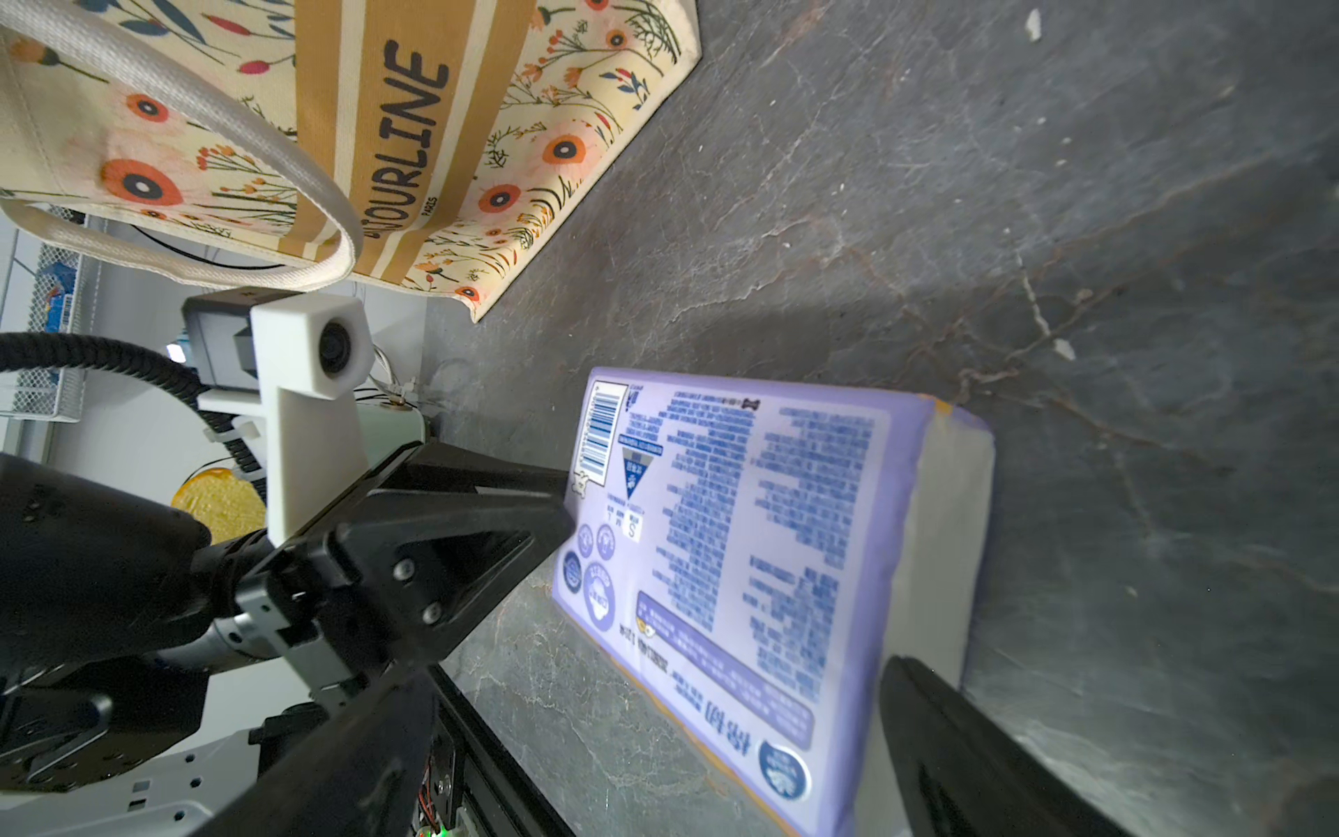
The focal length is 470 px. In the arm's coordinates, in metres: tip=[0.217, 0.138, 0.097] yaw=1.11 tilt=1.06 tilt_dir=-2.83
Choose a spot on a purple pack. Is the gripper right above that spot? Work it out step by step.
Purple pack: at (769, 556)
Going straight down, the gripper lands at: (757, 658)
Error right in the picture ≈ 0.005 m
Error up in the picture ≈ 0.022 m
Picture right, in the arm's axes = (cos(yaw), sin(yaw)) = (cos(1.11), sin(1.11)) = (0.445, 0.896)
Picture up, in the arm's axes = (-sin(yaw), cos(yaw)) = (-0.896, 0.445)
Move = error right × picture right + error up × picture up = 0.005 × (0.445, 0.896) + 0.022 × (-0.896, 0.445) = (-0.017, 0.014) m
New position = tip + move = (0.217, 0.138) + (-0.017, 0.014) = (0.200, 0.152) m
Length of the move = √((-0.017)² + 0.014²) = 0.022 m
Lined up (within 0.02 m)? 0.022 ≥ 0.02, so no
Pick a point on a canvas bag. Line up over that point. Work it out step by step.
Canvas bag: at (462, 111)
Going straight down, the gripper lands at: (757, 658)
Error right in the picture ≈ -0.172 m
Error up in the picture ≈ 0.247 m
Picture right, in the arm's axes = (cos(yaw), sin(yaw)) = (cos(1.11), sin(1.11)) = (0.445, 0.896)
Picture up, in the arm's axes = (-sin(yaw), cos(yaw)) = (-0.896, 0.445)
Move = error right × picture right + error up × picture up = -0.172 × (0.445, 0.896) + 0.247 × (-0.896, 0.445) = (-0.298, -0.044) m
New position = tip + move = (0.217, 0.138) + (-0.298, -0.044) = (-0.081, 0.094) m
Length of the move = √((-0.298)² + (-0.044)²) = 0.301 m
Lined up to begin with (within 0.02 m)? 0.301 ≥ 0.02, so no
